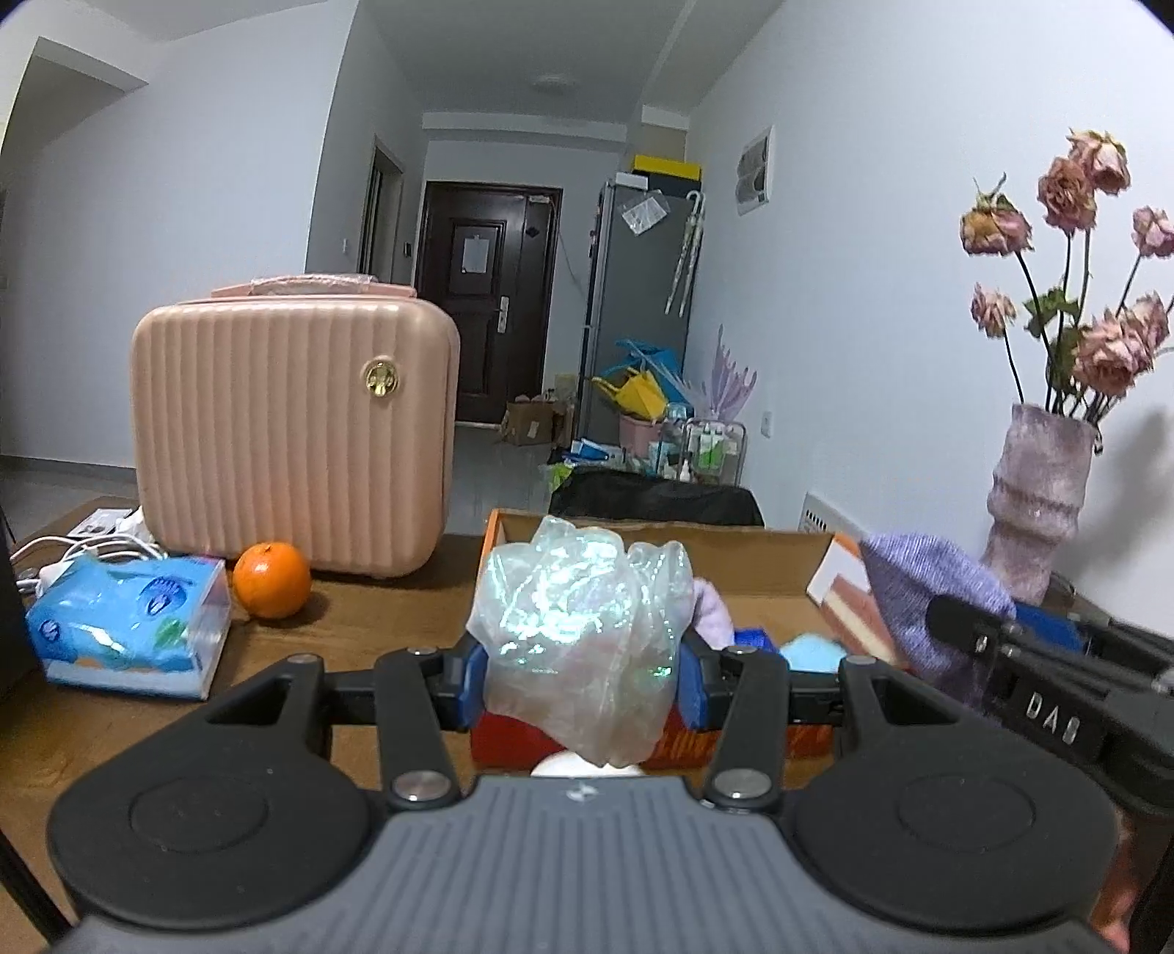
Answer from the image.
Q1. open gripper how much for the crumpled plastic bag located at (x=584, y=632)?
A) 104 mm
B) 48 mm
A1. B

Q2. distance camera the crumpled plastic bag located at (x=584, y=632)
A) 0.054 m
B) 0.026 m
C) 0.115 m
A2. C

